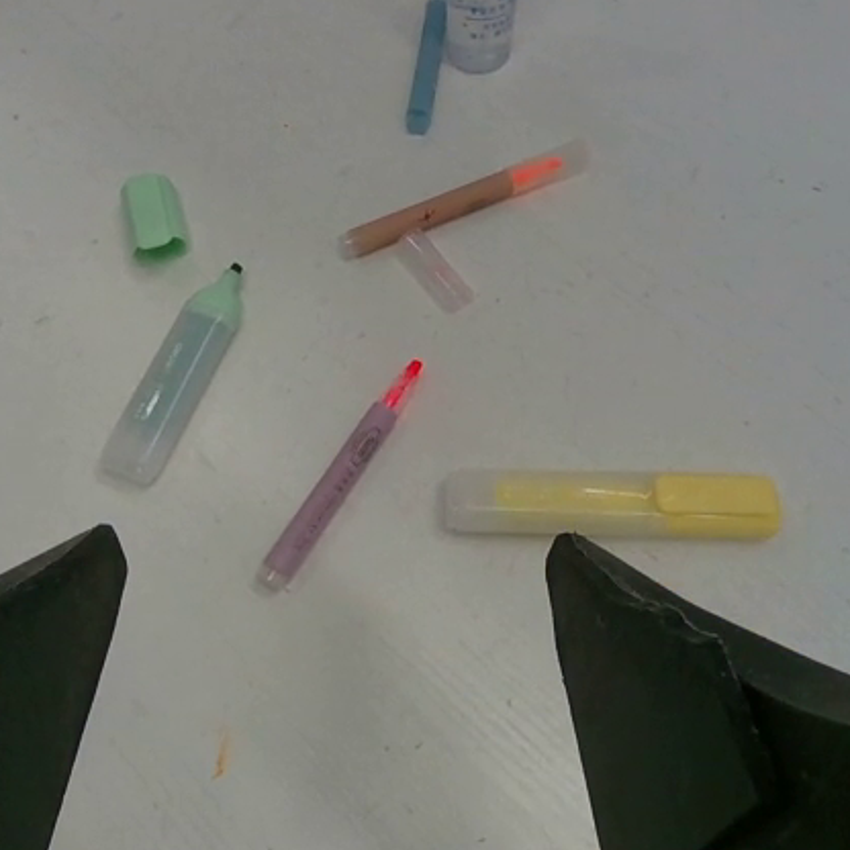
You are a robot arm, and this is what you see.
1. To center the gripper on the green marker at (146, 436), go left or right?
left
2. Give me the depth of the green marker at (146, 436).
30.5 cm
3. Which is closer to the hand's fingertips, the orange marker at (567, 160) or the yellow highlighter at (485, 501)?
the yellow highlighter
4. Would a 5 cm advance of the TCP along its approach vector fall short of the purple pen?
yes
